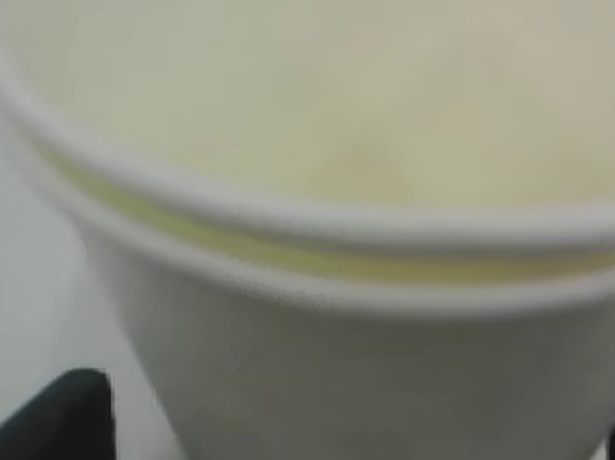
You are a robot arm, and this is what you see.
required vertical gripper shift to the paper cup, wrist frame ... up: 3 cm
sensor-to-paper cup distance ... 7 cm
